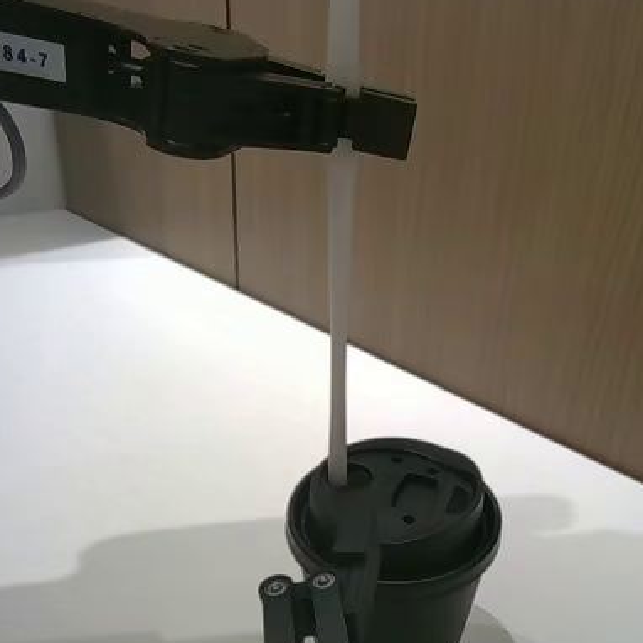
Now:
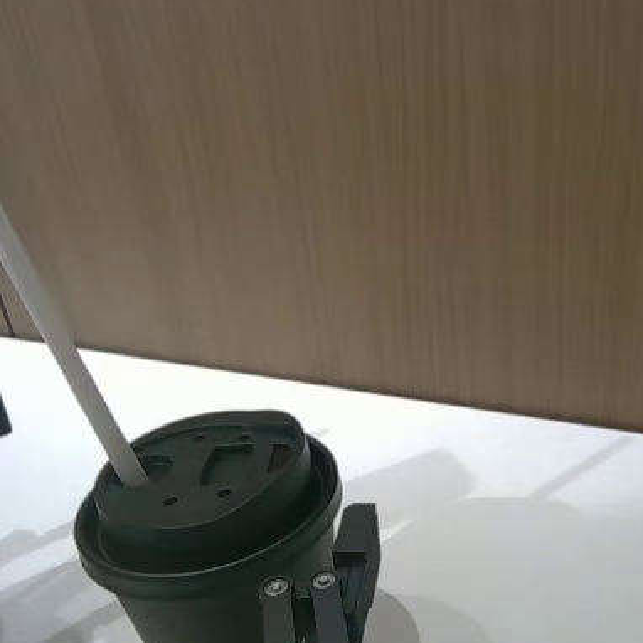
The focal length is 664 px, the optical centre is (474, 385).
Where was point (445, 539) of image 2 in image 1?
[564, 592]
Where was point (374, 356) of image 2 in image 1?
[540, 395]
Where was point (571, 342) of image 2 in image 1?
out of view
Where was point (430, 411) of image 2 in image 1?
[577, 461]
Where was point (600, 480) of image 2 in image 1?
out of view
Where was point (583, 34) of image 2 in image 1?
out of view
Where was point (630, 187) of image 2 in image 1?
out of view
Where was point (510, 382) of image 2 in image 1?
out of view
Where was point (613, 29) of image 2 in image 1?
out of view
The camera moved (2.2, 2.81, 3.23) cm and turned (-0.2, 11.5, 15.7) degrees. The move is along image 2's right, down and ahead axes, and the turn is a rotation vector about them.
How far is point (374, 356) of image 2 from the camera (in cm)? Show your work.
Same point in image 1: (540, 395)
Lens distortion: small
Without the rotation = (540, 395) rotated by (0.2, -11.5, -15.7) degrees = (408, 393)
Disparity in y = 393 - 356 = 37 px
Pixels from centre = 393 - 385 = 8 px
Depth = (focal length × move down - pixels from centre × move ahead) / disparity = (664 × 2.81 - 8 × 3.23) / 37 = (1865.84 - 25.84) / 37 = 1840 / 37 = 49.7 cm
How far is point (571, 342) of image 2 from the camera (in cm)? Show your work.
Same point in image 1: out of view, so can't triangulate
Depth ≈ 43.4 cm
